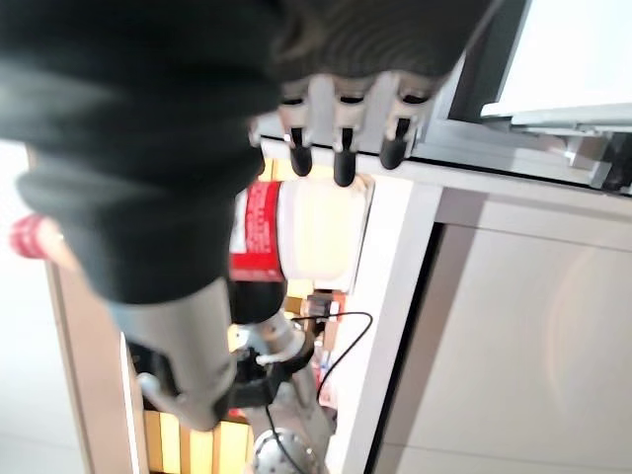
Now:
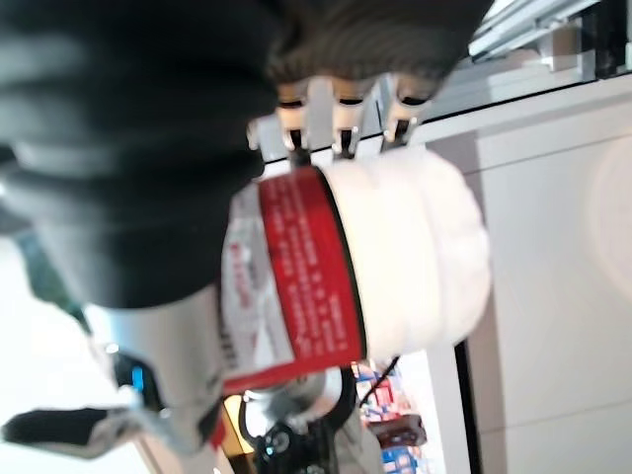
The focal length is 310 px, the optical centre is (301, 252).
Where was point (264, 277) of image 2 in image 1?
moved
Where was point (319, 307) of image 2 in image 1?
moved
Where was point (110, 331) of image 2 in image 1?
moved
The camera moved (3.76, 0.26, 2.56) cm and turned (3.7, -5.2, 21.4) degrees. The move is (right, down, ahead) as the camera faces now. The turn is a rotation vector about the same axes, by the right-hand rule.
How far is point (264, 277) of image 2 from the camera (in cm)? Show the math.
Same point in image 1: it moved, so can't triangulate
Depth by eye ≈ 8.3 cm
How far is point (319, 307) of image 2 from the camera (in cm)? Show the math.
Same point in image 1: it moved, so can't triangulate
Depth by eye ≈ 8.4 cm
